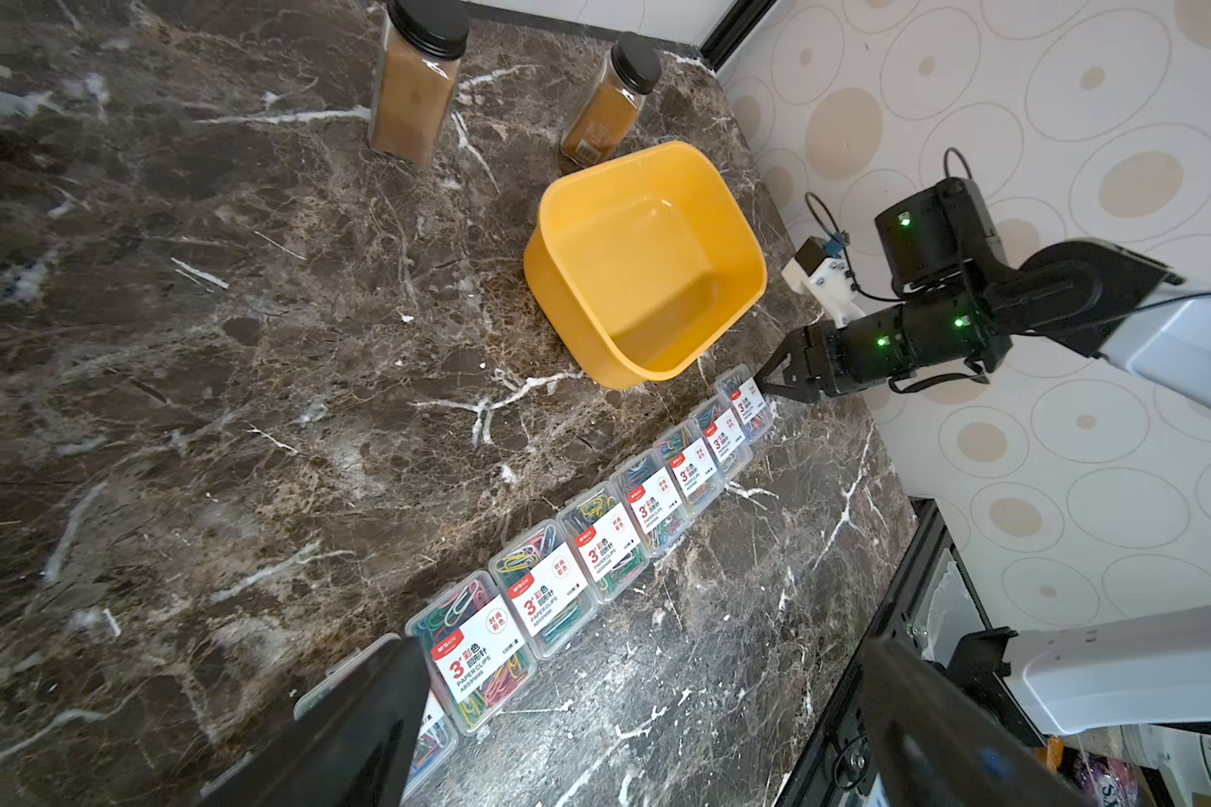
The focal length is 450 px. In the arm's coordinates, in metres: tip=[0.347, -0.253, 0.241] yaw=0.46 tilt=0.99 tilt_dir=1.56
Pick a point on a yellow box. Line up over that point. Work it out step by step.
Yellow box: pixel (644, 257)
Going straight down, the gripper lands at: (426, 618)
Offset right in the image ≈ 0.155 m
Offset up in the image ≈ 0.309 m
Image right, in the arm's axes = (cos(yaw), sin(yaw)) = (cos(0.46), sin(0.46)) = (0.896, 0.444)
Image up, in the arm's axes = (-sin(yaw), cos(yaw)) = (-0.444, 0.896)
Move = offset right × image right + offset up × image up = 0.155 × (0.896, 0.444) + 0.309 × (-0.444, 0.896) = (0.002, 0.346) m
Target = tip + move = (0.347, -0.253) + (0.002, 0.346) = (0.349, 0.093) m
Distance to move = √(0.002² + 0.346²) = 0.346 m
Lined up before moving (within 0.02 m)? 0.346 ≥ 0.02, so no
